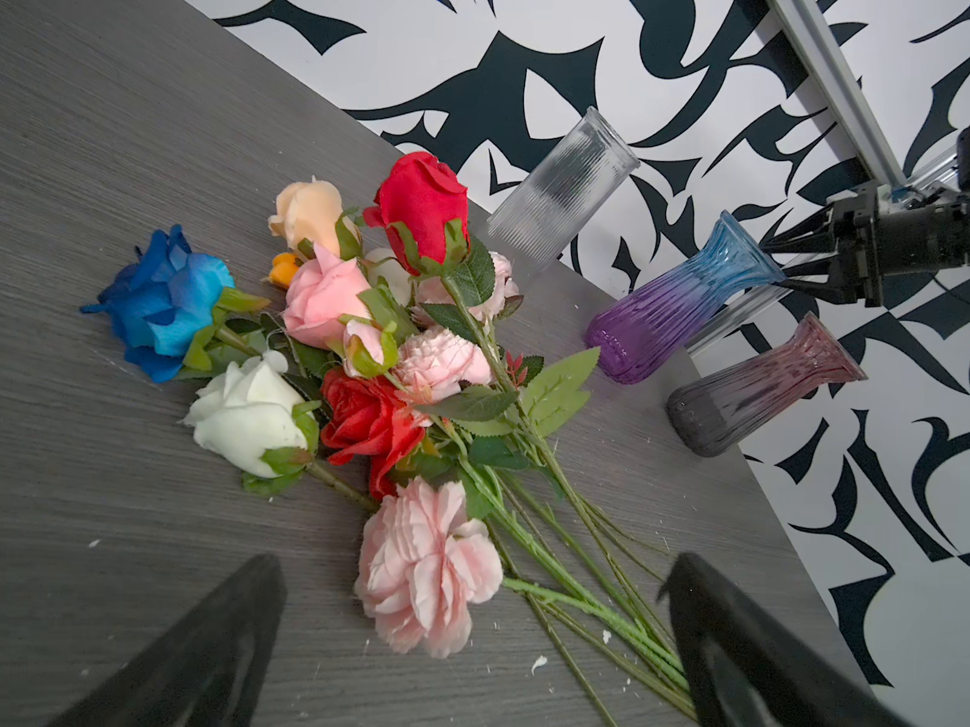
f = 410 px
> When the pink ruffled flower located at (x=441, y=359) is moved to the pink ruffled bloom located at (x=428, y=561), is the motion up or down in the image?
(1) down
(2) up
1
> Gripper needs to line up with the pink ruffled flower. Right or left?
(1) right
(2) left
2
> Is the tool center point of the end effector to the left of the pink ruffled bloom?
(1) No
(2) Yes
1
